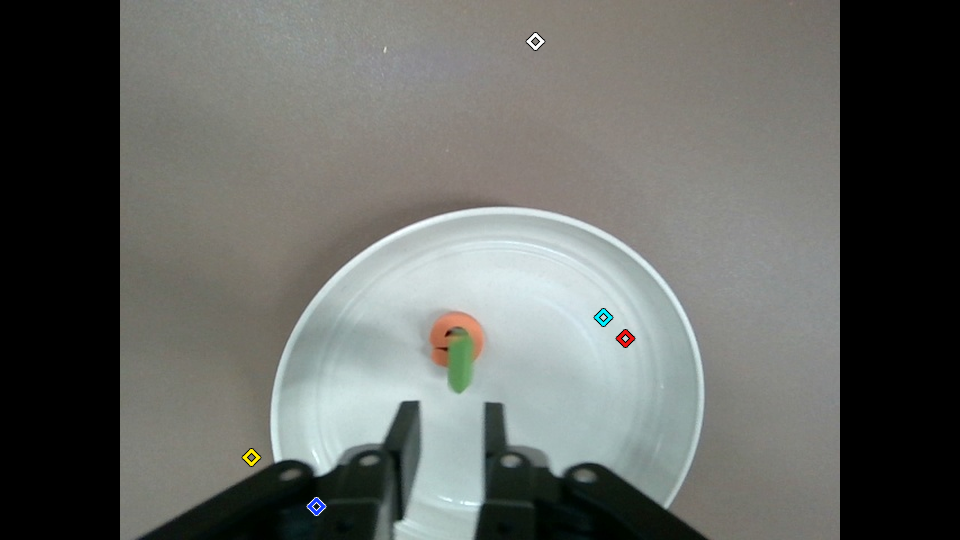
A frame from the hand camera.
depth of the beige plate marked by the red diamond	214 mm.
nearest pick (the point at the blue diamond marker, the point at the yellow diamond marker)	The point at the blue diamond marker.
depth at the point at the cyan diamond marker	212 mm.
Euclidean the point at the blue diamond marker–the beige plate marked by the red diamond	157 mm.
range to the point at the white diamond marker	195 mm.
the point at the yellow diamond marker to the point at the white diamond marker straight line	241 mm.
